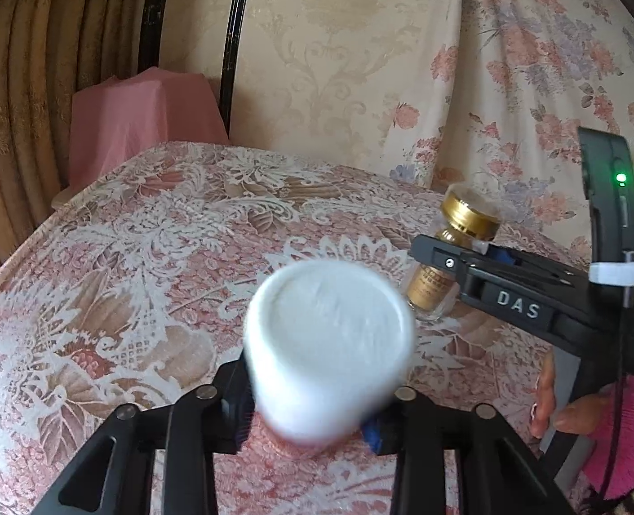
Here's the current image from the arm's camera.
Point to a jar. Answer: column 430, row 286
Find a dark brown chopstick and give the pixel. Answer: No dark brown chopstick visible.
